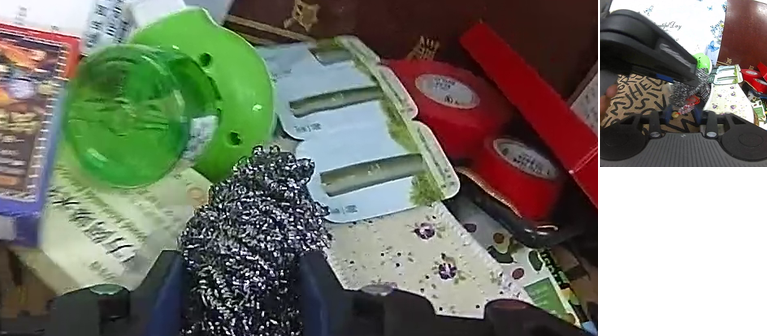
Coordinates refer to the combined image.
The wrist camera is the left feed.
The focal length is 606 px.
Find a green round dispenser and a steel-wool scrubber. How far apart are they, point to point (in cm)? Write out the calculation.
Green round dispenser: pixel (170, 105), depth ≈ 18.2 cm
Steel-wool scrubber: pixel (251, 235), depth ≈ 14.0 cm
Difference across the image ≈ 4.0 cm
Depth difference = 18.2 - 14.0 = 4.2 cm
Total distance = sqrt(difference across the image^2 + depth difference^2) = sqrt(4.0^2 + 4.2^2) = 5.8 cm
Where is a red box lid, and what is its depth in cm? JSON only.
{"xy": [568, 137], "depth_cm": 22.4}
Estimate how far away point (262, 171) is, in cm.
15.8
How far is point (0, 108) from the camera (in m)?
0.193
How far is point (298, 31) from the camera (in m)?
0.330
